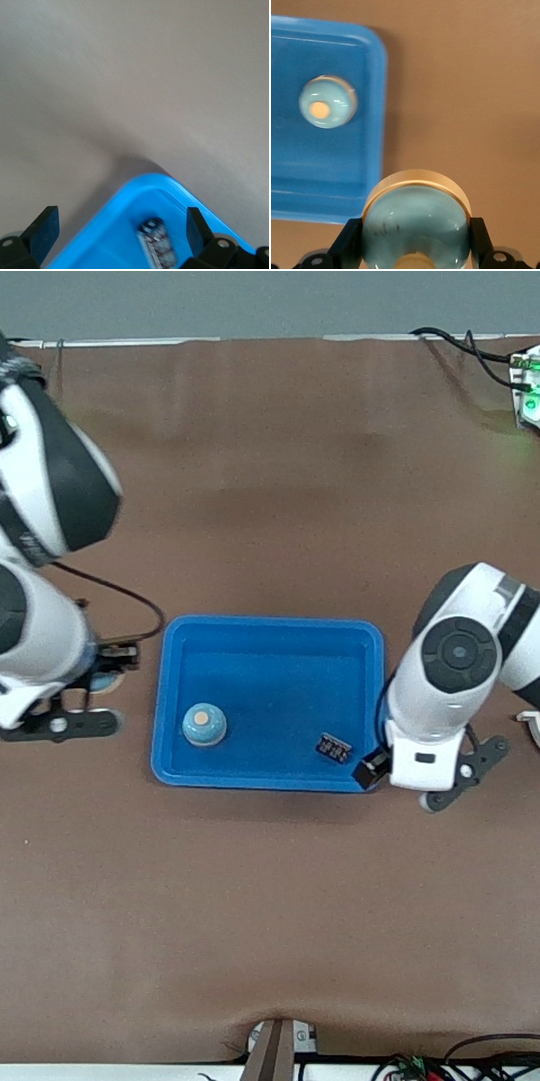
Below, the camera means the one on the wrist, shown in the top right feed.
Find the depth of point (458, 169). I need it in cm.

Roughly 39.0 cm.

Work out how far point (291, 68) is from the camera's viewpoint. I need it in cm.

It's 35.4 cm away.

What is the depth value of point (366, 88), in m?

It's roughly 0.356 m from the lens.

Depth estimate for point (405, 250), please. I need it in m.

It's about 0.128 m away.

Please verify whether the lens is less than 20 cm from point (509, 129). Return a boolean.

false

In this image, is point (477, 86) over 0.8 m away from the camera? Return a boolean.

false

